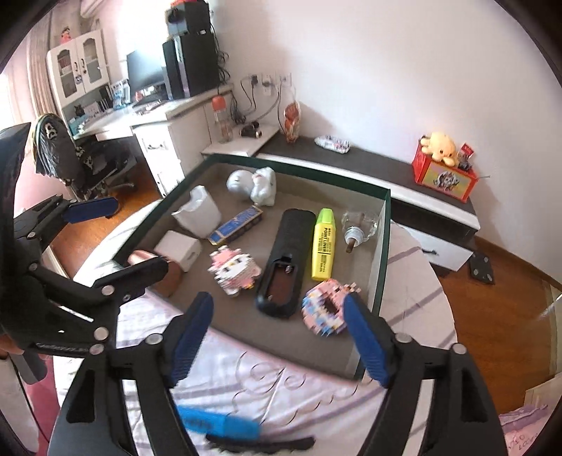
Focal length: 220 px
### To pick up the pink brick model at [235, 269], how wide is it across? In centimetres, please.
4.4 cm

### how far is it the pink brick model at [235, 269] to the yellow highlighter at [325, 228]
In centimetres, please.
12.1 cm

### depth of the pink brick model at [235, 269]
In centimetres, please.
21.9 cm

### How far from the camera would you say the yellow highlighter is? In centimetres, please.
26.4 cm

